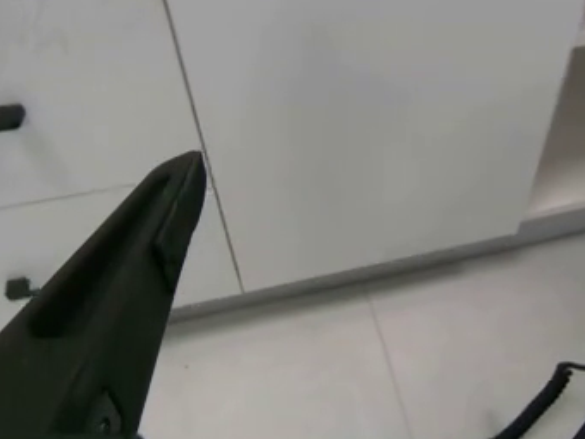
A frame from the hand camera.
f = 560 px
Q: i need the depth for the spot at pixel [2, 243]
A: 58.3 centimeters
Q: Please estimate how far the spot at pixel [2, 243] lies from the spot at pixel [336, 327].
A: 40.7 centimeters
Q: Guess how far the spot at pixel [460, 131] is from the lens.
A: 58.4 centimeters
